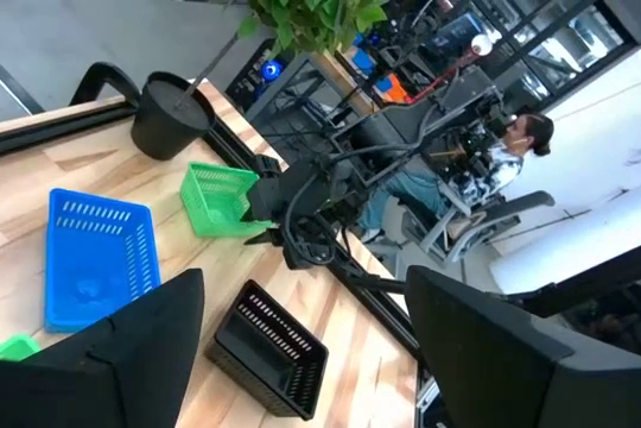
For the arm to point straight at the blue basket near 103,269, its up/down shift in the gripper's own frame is 15.8 centimeters down.
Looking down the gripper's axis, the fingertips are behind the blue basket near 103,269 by 31.3 centimeters.
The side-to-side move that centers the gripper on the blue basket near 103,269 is 20.9 centimeters left.
